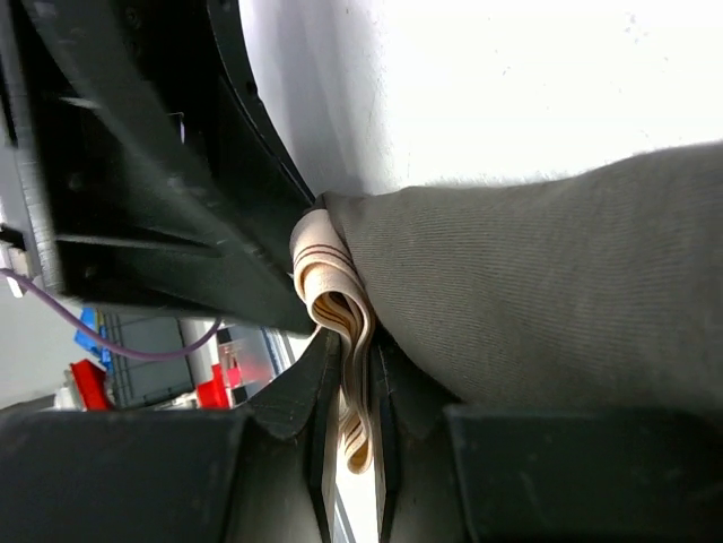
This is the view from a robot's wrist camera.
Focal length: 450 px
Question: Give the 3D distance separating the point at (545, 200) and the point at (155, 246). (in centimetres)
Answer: 10.9 cm

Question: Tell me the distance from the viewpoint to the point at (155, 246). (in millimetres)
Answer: 130 mm

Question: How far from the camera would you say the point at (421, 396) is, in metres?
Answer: 0.084 m

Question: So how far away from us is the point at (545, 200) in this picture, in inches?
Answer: 2.6 in

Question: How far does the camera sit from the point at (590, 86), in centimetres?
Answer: 6.3 cm

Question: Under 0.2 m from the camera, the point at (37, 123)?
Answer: yes

